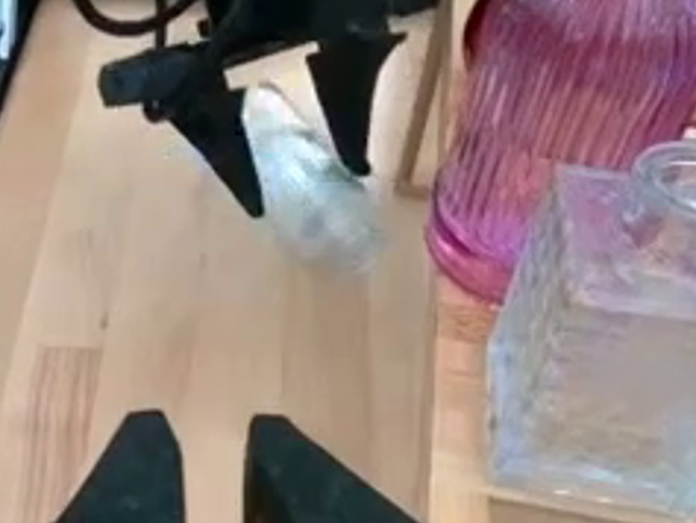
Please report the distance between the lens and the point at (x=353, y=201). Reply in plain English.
Looks like 567mm.
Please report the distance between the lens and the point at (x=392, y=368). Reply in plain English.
Looks like 505mm.
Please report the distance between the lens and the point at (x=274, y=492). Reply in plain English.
Looks like 85mm.
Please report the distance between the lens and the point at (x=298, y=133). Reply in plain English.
Looks like 545mm.
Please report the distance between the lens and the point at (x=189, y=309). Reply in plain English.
Looks like 513mm.
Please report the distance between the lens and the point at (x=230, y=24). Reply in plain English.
Looks like 449mm.
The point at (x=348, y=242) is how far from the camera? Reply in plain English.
Roughly 564mm from the viewpoint.
